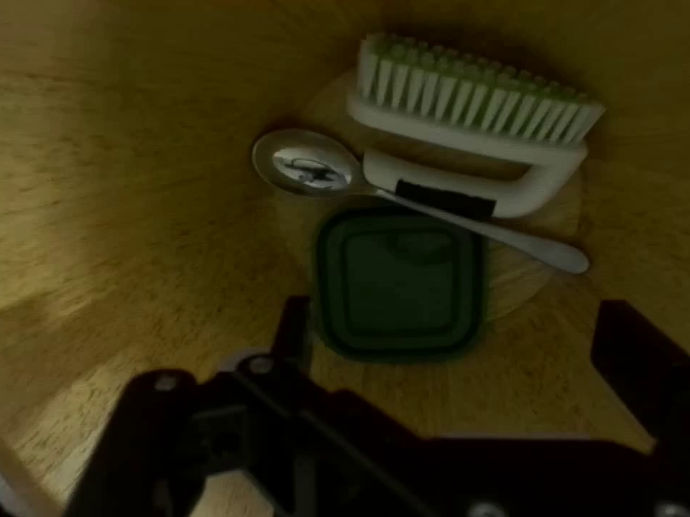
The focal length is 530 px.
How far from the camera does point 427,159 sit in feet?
0.856

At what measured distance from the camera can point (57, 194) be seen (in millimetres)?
178

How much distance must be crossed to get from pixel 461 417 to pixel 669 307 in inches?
4.37

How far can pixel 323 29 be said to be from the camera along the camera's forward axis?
21.3 centimetres

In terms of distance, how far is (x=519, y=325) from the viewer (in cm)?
28.4

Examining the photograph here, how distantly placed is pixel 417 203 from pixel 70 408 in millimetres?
173

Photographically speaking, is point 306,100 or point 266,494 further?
point 306,100

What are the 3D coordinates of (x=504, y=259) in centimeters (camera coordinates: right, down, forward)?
(8.4, 0.1, 27.7)

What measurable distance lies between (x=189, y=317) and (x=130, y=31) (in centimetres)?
13.2

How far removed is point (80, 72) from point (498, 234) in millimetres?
193

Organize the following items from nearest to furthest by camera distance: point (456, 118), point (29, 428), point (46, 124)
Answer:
point (46, 124)
point (29, 428)
point (456, 118)

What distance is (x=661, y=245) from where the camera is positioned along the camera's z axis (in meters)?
0.219

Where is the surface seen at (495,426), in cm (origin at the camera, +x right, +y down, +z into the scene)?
(7.5, 8.4, 26.3)

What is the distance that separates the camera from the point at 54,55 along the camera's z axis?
0.148m

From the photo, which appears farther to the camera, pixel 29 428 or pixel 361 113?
pixel 361 113

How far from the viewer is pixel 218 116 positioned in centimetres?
22.4

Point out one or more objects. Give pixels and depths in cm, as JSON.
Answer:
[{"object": "brush", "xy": [463, 125], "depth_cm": 22.2}, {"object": "spoon", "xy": [320, 169], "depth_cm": 25.8}, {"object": "green lid", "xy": [401, 287], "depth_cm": 27.7}]

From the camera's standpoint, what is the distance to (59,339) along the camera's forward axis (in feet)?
0.649
